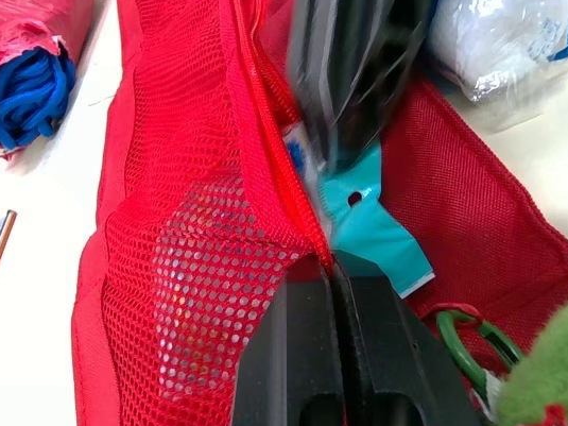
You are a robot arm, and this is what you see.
| point (47, 151) camera depth | 0.378 meters |
| the white wrapped bottle at (504, 29) depth estimate | 0.111 meters |
| depth reading for point (328, 336) | 0.064 meters |
